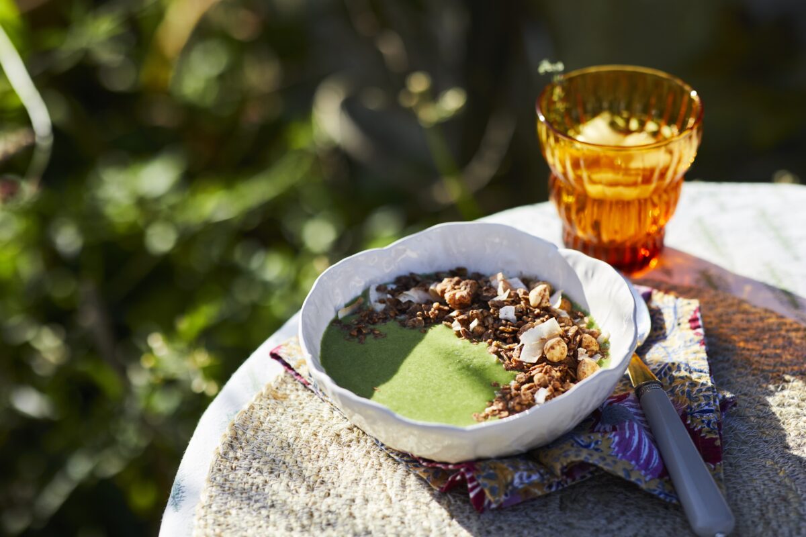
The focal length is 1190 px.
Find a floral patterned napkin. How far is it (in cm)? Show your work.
Location: (600, 430)
Edge pixels: (410, 468), (726, 395)
Size in the image = √((726 - 410)² + (468 - 395)²) = 324 px
True size ≈ 14.5 cm
Distance from the camera = focal length × true size / size in the image = 1190 × 14.5 / 324 = 53.3 cm
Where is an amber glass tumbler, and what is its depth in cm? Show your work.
Location: (617, 157)
Edge pixels: (616, 266), (620, 65)
Size in the image = √((620 - 616)² + (266 - 65)²) = 201 px
True size ≈ 11.4 cm
Distance from the camera = focal length × true size / size in the image = 1190 × 11.4 / 201 = 67.5 cm
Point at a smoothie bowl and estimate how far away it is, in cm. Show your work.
Location: (467, 339)
Edge pixels: (302, 346), (636, 334)
Size in the image = √((636 - 302)² + (346 - 334)²) = 334 px
True size ≈ 15.9 cm
Distance from the camera = focal length × true size / size in the image = 1190 × 15.9 / 334 = 56.6 cm
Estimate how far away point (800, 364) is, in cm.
59.5
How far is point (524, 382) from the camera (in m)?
0.538
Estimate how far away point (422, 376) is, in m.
0.550
